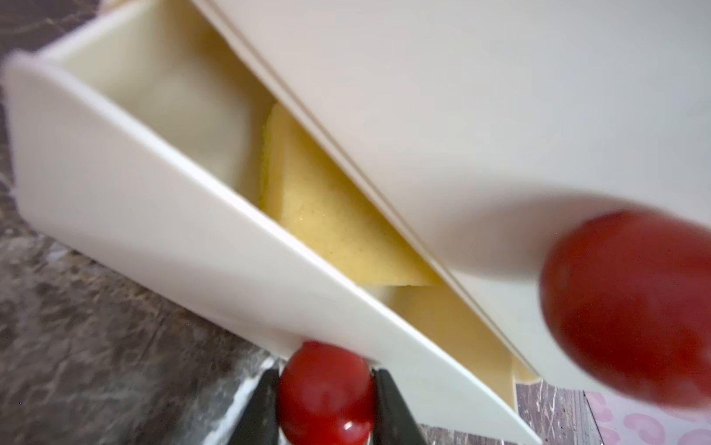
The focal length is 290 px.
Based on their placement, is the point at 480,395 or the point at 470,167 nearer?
the point at 470,167

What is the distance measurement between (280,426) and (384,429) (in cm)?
2.9

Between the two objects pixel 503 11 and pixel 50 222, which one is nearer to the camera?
pixel 503 11

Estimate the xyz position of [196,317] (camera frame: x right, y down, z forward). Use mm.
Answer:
(-56, 31, 99)

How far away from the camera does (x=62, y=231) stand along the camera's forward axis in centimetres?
7.0

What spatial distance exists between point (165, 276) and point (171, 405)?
0.04m

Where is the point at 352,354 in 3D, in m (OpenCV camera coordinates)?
(-0.001, 0.038, 0.092)

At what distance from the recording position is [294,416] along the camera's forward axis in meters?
0.08

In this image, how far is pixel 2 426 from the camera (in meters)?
0.06

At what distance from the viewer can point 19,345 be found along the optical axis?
2.57 inches

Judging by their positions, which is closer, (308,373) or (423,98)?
(423,98)

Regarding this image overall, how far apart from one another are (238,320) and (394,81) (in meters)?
0.08

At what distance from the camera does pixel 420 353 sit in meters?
0.08

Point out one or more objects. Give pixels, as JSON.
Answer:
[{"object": "yellow sponge", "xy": [325, 215]}, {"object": "bottom drawer", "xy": [151, 193]}]

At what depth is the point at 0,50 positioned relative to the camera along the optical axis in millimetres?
74

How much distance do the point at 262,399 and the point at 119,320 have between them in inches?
1.92

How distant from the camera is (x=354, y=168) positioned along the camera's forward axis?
65 mm

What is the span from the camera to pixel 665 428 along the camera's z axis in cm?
59.6
